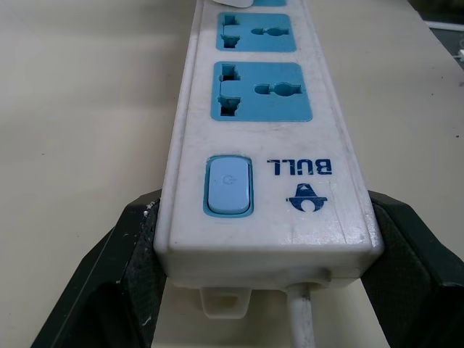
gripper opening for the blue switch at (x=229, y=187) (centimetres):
1.1
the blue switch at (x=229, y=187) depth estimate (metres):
0.076
